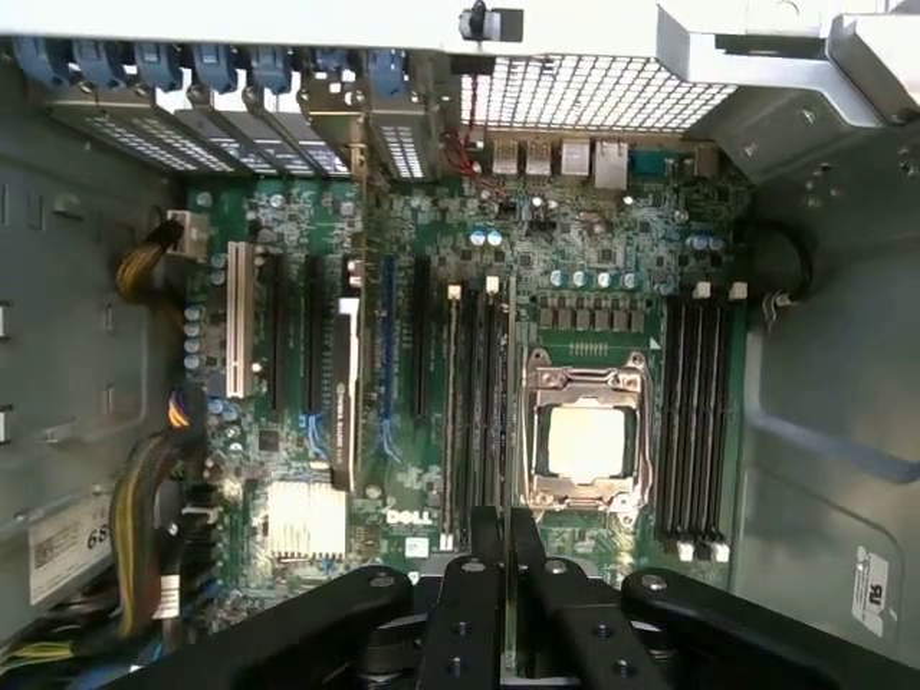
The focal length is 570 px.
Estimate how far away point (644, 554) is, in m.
0.330
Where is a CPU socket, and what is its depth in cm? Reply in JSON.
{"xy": [590, 416], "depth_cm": 32.1}
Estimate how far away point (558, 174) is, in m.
0.305
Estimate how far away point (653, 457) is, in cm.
32.8
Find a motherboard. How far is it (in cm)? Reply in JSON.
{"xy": [413, 355], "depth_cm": 31.9}
